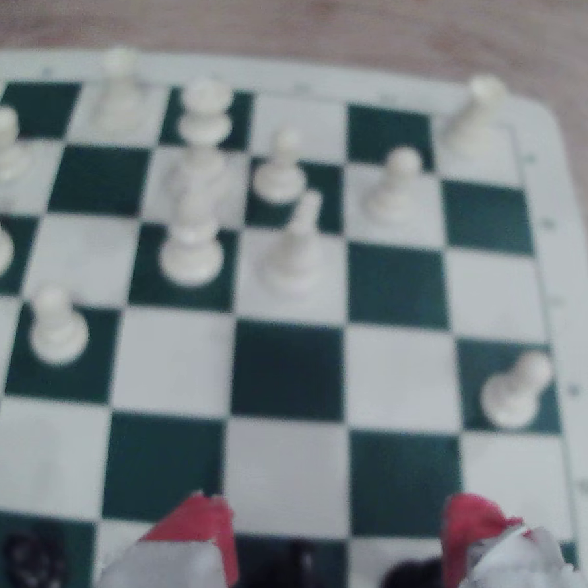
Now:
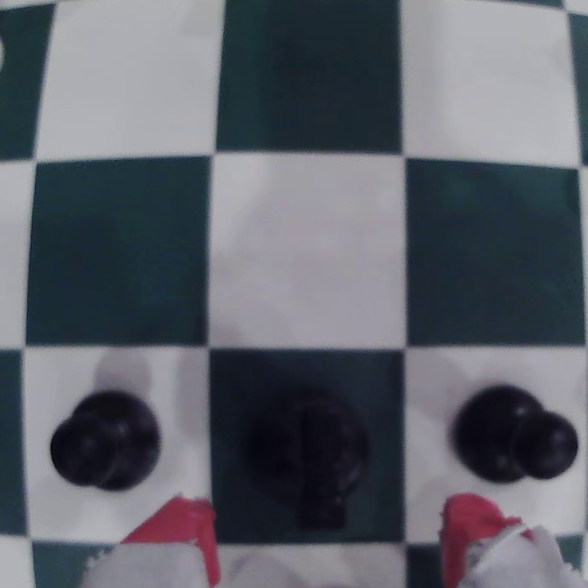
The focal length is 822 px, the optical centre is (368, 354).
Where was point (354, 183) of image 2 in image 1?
[316, 440]
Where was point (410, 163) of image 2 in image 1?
[351, 430]
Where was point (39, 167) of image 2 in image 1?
[114, 412]
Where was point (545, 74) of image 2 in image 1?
[438, 374]
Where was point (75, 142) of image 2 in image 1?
[137, 399]
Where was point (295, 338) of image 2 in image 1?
[279, 530]
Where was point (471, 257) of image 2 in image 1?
[390, 486]
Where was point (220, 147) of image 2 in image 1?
[232, 413]
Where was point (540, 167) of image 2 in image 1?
[434, 433]
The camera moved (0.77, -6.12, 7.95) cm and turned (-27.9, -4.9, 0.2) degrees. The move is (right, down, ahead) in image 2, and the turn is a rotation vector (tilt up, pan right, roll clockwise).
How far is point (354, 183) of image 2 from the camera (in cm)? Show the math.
Same point in image 1: (316, 440)
Lens distortion: small
With the camera's turn undone = (316, 440) rotated by (27.9, 4.9, -0.2) degrees = (386, 23)
Parallax in y = 23 - 183 = -160 px
Pixels from centre = 23 - 354 = -331 px
Depth = (focal length * move down - pixels from centre * move ahead) / parallax = (822 * (-6.12) - (-331) * 7.95) / (-160) = (-5030.64 - (-2631.45)) / (-160) = -2399.19 / (-160) = 15.0 cm
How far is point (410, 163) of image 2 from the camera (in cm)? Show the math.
Same point in image 1: (351, 430)
Lens distortion: too large to triangulate
Estimated depth ~ 15.6 cm
